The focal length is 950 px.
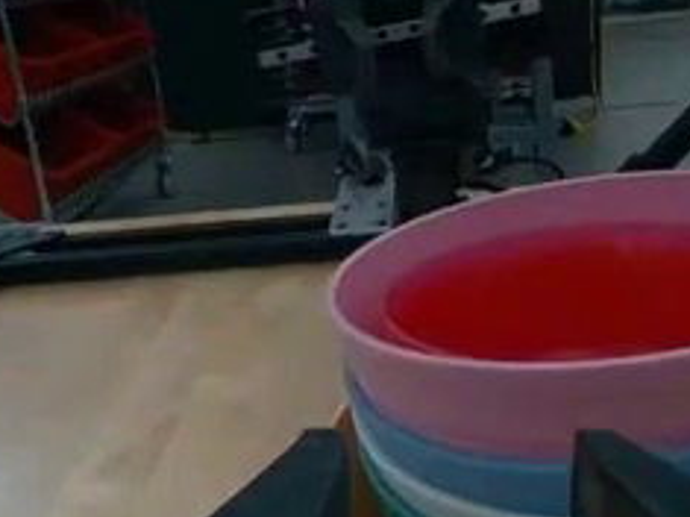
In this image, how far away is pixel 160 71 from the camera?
384.3 centimetres

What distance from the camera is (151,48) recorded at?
142.70 inches

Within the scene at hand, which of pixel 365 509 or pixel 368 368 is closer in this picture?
pixel 368 368

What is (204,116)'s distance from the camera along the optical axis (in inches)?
153.66

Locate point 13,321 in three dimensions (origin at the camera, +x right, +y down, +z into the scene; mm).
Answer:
(-237, 46, 689)

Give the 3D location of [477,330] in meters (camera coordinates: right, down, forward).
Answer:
(0.045, 0.025, 0.321)

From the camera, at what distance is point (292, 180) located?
3.422m

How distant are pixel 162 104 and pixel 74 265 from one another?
125.67 inches

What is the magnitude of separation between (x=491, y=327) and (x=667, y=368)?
12.6cm

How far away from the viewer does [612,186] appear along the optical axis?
1.065 feet

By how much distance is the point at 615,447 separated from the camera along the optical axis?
0.321 feet

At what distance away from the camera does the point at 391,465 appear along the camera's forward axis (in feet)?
0.791

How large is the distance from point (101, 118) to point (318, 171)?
781 millimetres

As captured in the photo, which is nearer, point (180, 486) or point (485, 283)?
point (485, 283)

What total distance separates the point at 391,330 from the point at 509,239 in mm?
66

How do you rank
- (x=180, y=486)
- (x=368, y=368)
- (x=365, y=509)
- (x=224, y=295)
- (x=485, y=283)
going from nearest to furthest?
(x=368, y=368)
(x=365, y=509)
(x=485, y=283)
(x=180, y=486)
(x=224, y=295)

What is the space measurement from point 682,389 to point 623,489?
12.4 cm

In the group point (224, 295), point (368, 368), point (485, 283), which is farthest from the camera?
point (224, 295)

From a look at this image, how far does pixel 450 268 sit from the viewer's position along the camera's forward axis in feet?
1.058

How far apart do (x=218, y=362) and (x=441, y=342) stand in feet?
0.966

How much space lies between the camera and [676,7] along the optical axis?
5.428 metres

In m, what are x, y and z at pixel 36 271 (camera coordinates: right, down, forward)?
(-0.246, 0.012, 0.772)

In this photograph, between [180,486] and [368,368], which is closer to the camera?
[368,368]
